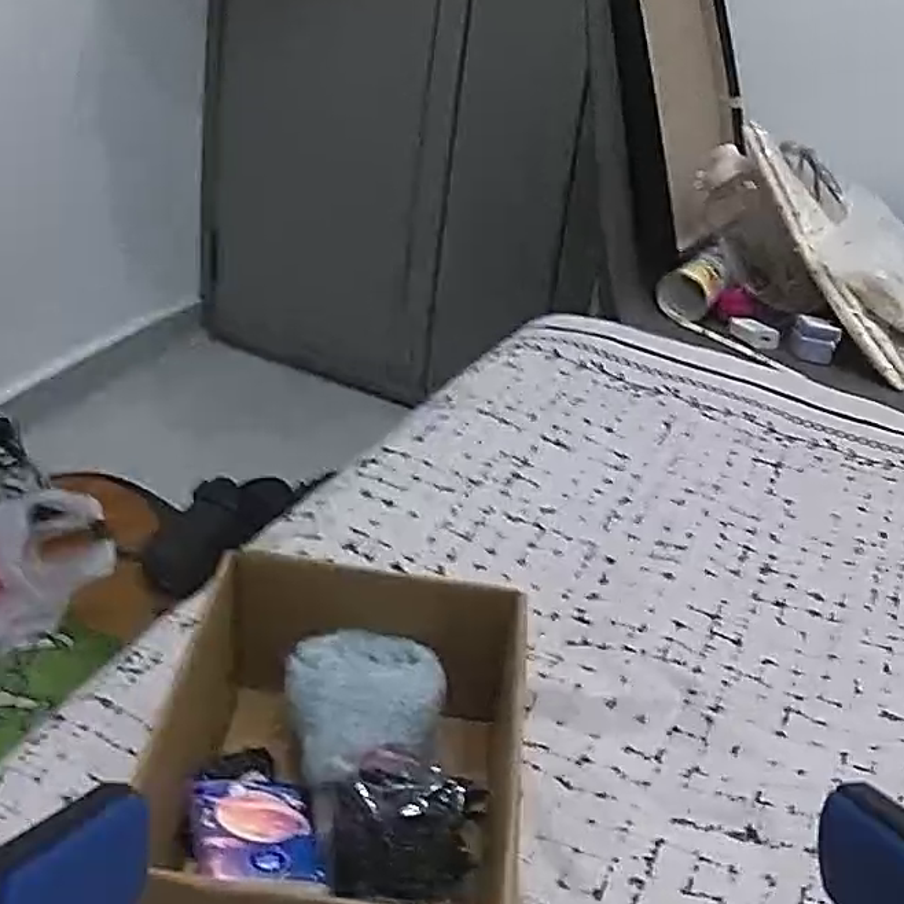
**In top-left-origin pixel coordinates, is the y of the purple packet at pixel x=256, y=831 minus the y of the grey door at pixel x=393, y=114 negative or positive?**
Positive.

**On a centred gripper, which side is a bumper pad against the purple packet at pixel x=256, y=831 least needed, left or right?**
Right.

